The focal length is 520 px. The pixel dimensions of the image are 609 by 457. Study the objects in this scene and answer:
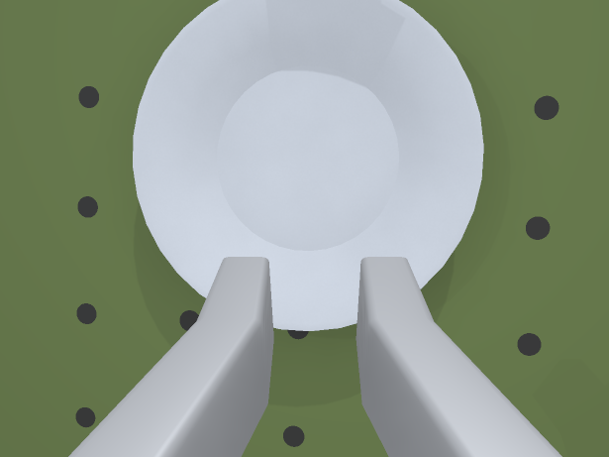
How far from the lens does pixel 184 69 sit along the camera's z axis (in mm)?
222

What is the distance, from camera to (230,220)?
0.236m

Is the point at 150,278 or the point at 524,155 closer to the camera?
the point at 524,155

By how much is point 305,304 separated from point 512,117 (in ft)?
0.393

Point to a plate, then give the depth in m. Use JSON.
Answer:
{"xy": [308, 146], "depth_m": 0.231}

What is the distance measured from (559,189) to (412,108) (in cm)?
7.3

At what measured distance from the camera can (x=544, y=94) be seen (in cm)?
22.2

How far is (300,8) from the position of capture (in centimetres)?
21.6

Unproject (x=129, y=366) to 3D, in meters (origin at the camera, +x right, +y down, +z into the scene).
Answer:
(-0.084, 0.066, 0.252)

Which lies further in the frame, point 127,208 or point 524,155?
point 127,208

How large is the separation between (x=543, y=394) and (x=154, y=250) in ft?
0.616

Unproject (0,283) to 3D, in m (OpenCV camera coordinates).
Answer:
(-0.149, 0.027, 0.257)

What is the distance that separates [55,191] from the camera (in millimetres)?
250

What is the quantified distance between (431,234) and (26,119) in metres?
0.196

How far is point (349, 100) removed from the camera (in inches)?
8.96

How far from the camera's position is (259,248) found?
234mm

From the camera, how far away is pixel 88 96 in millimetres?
245
